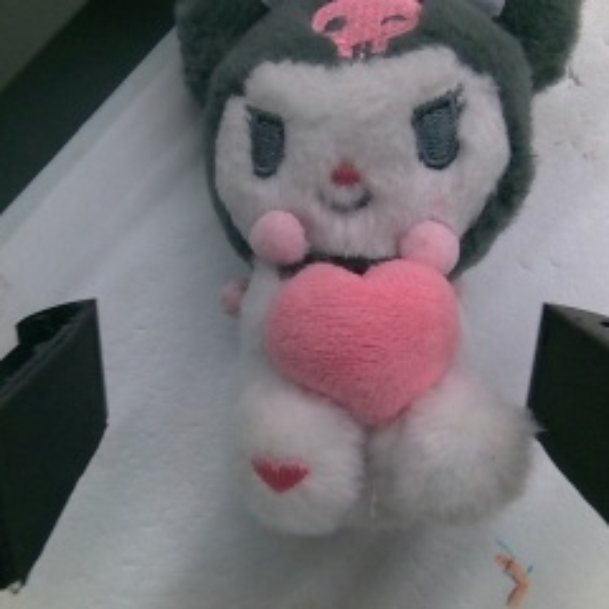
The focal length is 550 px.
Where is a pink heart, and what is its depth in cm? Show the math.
Location: (364, 328)
Edges: (288, 281), (442, 371)
Size in the image = √((442 - 288)² + (371 - 281)²) = 178 px
Physical size ≈ 2.6 cm
Depth = focal length · physical size / size in the image = 550 · 2.6 / 178 = 8.0 cm
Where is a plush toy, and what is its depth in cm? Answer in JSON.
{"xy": [364, 95], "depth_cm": 8.7}
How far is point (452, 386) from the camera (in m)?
0.080
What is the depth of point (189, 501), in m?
0.131
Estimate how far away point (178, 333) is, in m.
0.138
